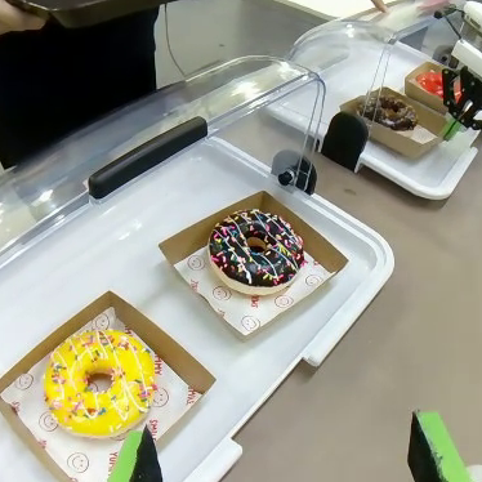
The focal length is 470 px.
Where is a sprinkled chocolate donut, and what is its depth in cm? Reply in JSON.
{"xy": [257, 254], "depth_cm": 44.1}
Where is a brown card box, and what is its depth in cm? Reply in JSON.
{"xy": [160, 342], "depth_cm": 38.7}
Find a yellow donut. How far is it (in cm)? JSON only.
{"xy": [114, 355], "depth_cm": 35.8}
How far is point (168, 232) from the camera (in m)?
0.488
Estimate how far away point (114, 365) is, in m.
0.355
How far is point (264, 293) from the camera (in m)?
0.438
